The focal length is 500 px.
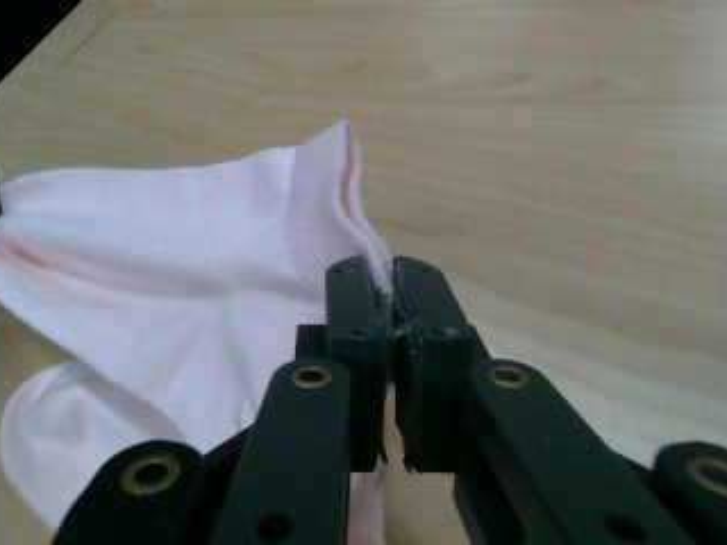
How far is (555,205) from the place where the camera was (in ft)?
0.643

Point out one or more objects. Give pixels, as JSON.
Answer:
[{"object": "ribbed cuff", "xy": [341, 194]}]

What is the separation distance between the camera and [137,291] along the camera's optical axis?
0.187 meters

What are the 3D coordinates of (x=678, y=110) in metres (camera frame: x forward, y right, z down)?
(0.202, 0.125, -0.065)

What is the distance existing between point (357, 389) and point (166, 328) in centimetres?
12.6

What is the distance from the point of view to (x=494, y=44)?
256mm

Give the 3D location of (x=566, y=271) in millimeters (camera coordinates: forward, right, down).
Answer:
(181, 73, 0)

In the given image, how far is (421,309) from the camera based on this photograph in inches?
3.32

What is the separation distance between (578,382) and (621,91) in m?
0.132

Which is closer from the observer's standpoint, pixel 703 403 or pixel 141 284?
pixel 703 403

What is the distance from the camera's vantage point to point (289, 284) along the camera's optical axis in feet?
0.518

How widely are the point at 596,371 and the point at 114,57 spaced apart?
1.362ft

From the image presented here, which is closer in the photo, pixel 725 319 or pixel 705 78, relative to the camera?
pixel 725 319

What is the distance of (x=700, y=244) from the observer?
17.2cm

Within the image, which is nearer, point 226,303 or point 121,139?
point 226,303

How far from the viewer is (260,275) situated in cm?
16.3

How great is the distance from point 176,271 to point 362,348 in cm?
12.1

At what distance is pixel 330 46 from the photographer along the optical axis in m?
0.301
